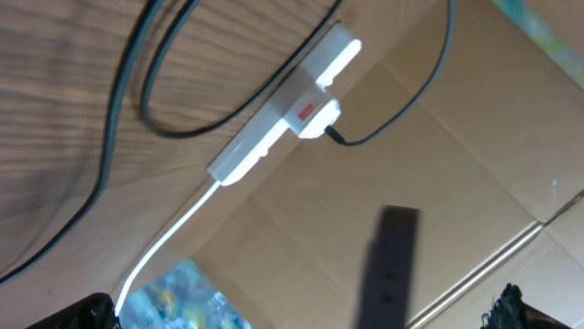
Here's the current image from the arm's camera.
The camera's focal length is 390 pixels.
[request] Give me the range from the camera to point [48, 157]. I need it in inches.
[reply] 7.6 inches
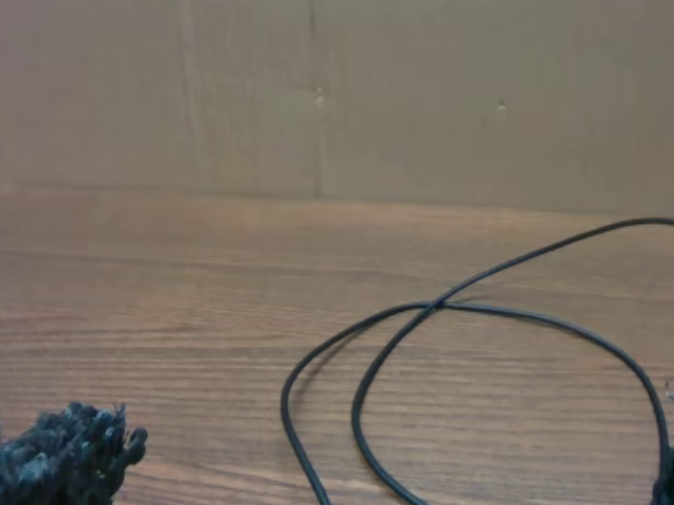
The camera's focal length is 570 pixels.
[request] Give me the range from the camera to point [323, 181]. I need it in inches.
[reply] 25.6 inches
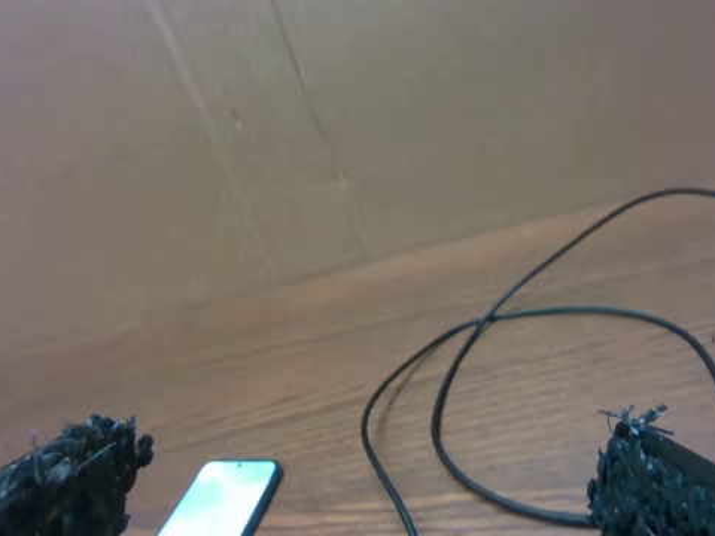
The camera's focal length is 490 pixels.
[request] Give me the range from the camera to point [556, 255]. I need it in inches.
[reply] 19.6 inches
